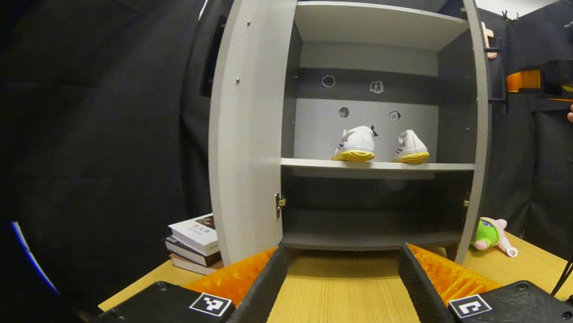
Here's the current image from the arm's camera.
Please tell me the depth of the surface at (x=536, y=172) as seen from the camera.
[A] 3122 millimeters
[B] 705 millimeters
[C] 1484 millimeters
B
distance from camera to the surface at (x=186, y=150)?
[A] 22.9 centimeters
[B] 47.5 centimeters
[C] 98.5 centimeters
C
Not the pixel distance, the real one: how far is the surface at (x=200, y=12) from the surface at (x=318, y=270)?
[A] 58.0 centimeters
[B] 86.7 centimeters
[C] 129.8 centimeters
C
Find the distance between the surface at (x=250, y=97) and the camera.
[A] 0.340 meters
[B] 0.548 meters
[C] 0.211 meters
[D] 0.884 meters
A
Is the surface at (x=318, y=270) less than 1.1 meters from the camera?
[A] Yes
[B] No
A
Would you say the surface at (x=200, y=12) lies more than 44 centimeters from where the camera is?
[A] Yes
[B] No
A
